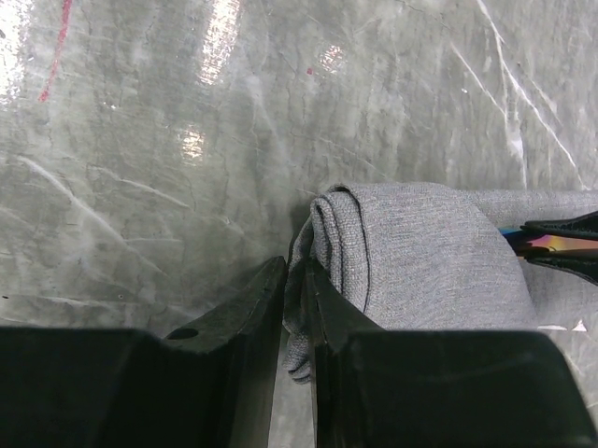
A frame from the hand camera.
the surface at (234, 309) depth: 9.2 cm.
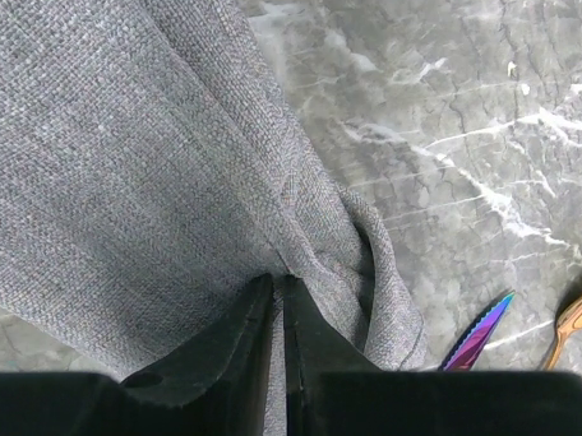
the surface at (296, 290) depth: 13.0 cm.
